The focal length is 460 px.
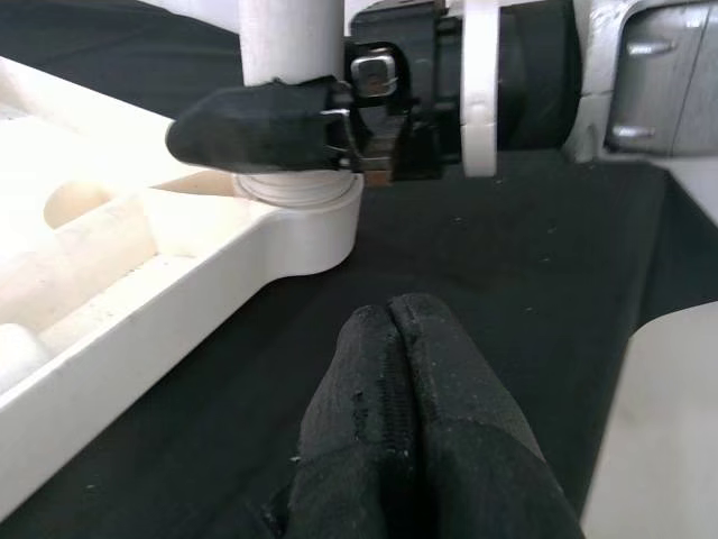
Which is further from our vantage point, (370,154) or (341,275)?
(341,275)

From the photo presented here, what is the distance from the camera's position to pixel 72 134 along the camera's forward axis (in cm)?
25.3

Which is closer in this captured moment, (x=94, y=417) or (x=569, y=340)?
(x=94, y=417)

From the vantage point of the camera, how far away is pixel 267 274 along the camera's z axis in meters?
0.187

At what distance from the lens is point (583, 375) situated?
17.7 centimetres

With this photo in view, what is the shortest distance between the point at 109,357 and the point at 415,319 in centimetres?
9.8

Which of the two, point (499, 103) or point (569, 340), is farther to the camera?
point (569, 340)

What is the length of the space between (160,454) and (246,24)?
132 millimetres

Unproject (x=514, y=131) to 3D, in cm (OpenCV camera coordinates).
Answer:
(4.4, -4.1, 13.3)

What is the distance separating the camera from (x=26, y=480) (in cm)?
12.3

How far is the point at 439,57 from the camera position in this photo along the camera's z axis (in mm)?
128

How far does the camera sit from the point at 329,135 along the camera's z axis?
134mm

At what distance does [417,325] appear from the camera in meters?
0.077

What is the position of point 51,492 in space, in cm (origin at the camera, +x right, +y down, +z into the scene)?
(-9.0, 6.3, 12.9)

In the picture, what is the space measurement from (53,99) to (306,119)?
21.4 centimetres

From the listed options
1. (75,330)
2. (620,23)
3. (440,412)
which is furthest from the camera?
(75,330)

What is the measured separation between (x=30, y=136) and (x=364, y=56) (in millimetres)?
225

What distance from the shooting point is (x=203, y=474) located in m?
0.136

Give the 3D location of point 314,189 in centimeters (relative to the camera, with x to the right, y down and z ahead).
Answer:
(-1.8, -3.0, 16.7)

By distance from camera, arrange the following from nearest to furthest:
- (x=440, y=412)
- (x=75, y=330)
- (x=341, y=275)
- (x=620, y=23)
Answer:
(x=440, y=412), (x=620, y=23), (x=75, y=330), (x=341, y=275)

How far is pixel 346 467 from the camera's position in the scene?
0.058 m

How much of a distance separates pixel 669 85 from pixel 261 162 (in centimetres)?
11.6

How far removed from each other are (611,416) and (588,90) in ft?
0.408
